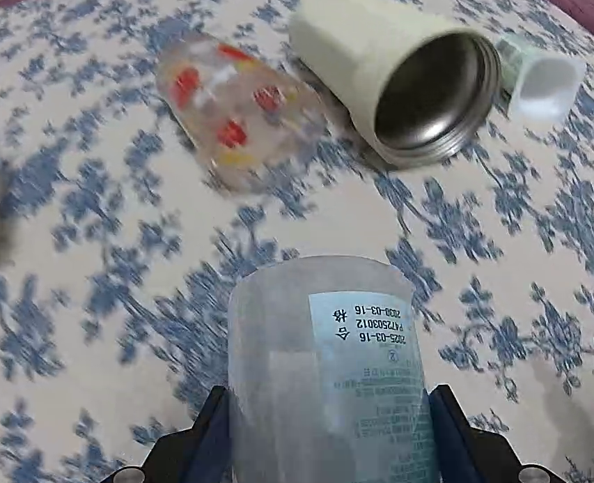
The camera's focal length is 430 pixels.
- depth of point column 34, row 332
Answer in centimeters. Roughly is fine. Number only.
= 18
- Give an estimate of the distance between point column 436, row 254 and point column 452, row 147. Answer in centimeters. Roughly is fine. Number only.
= 8
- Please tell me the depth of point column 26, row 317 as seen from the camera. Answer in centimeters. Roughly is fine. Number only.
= 19
